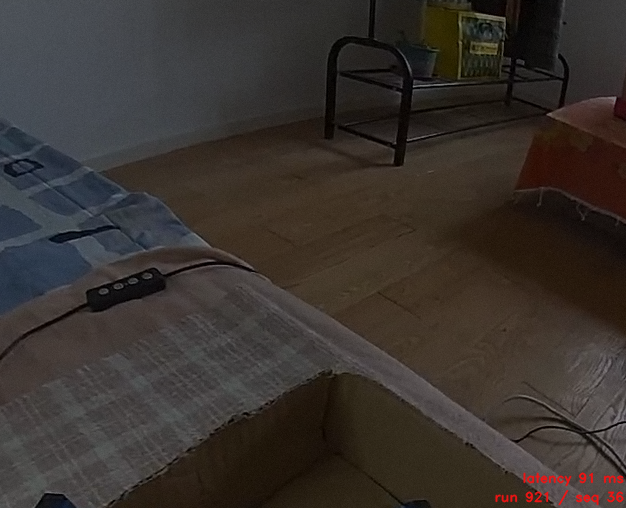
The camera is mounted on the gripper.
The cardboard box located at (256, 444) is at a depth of 0.26 metres.
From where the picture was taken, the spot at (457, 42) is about 1.86 metres away.
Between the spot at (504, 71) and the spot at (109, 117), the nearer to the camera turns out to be the spot at (109, 117).
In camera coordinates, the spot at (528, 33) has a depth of 2.08 metres.
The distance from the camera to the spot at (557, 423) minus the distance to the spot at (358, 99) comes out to -1.38 metres.
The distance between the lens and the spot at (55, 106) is 1.39 metres.
